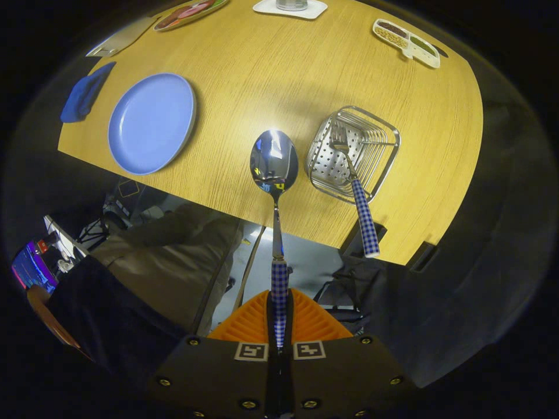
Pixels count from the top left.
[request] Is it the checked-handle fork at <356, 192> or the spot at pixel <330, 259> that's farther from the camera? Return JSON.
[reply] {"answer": "spot at pixel <330, 259>"}
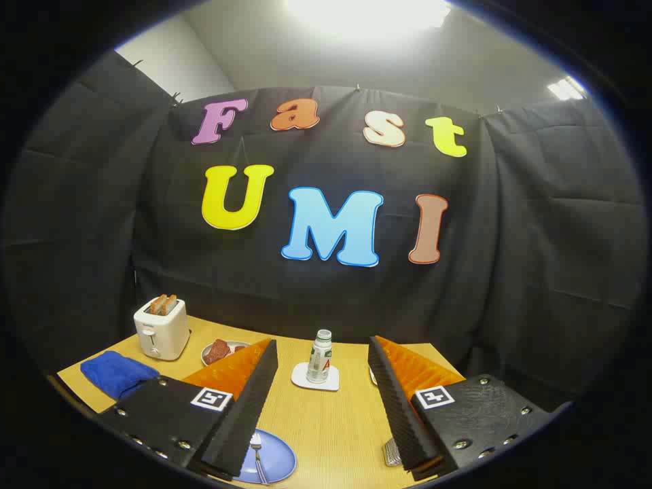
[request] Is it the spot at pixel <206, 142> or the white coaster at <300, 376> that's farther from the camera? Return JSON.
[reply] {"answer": "spot at pixel <206, 142>"}
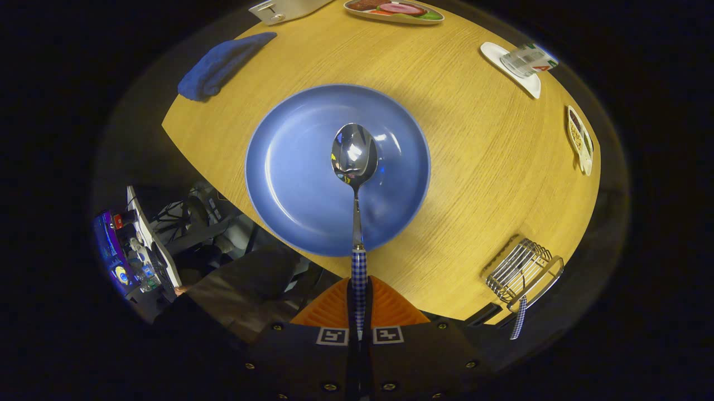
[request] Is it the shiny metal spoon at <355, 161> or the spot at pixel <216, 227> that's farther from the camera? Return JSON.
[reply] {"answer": "spot at pixel <216, 227>"}
